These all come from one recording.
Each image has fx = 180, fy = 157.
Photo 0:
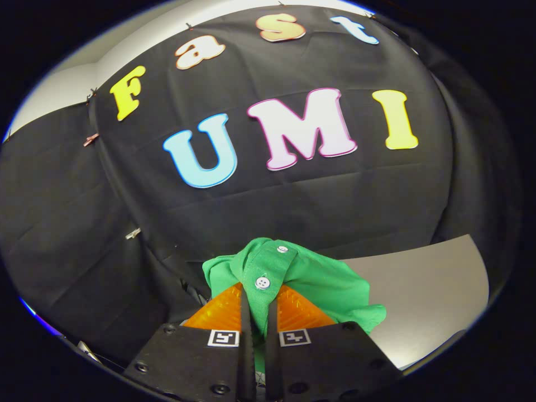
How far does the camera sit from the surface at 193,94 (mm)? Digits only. 588
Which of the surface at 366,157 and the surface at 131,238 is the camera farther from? surface at 131,238
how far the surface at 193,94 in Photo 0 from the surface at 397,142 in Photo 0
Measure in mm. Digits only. 860
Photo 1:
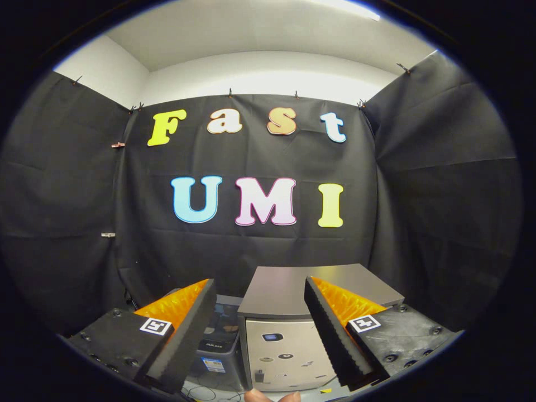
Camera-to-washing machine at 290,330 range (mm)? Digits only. 279
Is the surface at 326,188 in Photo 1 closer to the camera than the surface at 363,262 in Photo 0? Nope.
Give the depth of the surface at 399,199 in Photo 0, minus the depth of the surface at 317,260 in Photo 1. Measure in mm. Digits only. -348
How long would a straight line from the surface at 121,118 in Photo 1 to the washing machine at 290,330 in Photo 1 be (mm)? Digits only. 1803
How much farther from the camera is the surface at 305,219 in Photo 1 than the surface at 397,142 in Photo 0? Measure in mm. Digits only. 483
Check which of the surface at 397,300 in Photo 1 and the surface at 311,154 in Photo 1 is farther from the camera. surface at 311,154 in Photo 1
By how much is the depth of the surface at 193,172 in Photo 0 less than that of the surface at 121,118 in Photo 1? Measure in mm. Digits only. 253
